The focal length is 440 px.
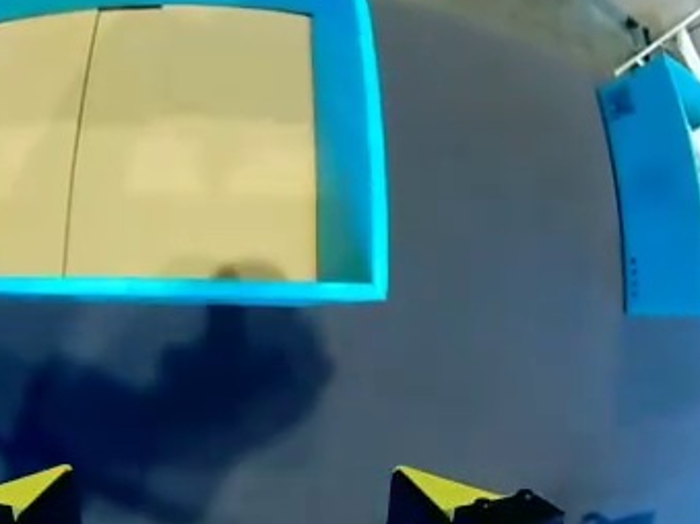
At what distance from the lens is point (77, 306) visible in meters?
0.306

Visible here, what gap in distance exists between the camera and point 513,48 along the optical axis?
473mm

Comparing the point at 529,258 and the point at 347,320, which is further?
the point at 529,258

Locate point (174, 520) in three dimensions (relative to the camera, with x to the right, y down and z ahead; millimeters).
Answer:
(-143, 227, 310)

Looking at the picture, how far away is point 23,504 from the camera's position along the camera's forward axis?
5.8cm

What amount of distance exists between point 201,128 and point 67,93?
5.29 inches

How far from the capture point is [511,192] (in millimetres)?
441

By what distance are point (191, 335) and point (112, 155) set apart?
0.170 meters

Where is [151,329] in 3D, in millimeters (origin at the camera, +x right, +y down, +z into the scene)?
(-159, 53, 323)

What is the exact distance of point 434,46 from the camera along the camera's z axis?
43.6cm

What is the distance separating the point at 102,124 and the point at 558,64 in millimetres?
547

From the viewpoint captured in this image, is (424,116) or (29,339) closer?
(29,339)

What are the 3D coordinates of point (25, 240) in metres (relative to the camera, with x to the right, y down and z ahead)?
(-0.268, -0.025, 0.294)

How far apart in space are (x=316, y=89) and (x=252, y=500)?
14.45 inches

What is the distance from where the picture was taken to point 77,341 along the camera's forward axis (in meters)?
0.303

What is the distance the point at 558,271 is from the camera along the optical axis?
17.82 inches

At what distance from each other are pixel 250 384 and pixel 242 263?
10.1 cm

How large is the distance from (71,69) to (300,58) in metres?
0.216

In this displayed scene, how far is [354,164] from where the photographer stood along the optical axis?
0.273 m

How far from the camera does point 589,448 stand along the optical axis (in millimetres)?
455

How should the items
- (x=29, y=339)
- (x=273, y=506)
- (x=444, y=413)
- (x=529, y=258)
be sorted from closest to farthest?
(x=29, y=339), (x=273, y=506), (x=444, y=413), (x=529, y=258)

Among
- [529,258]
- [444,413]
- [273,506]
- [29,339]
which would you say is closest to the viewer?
[29,339]

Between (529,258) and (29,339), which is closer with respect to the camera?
(29,339)
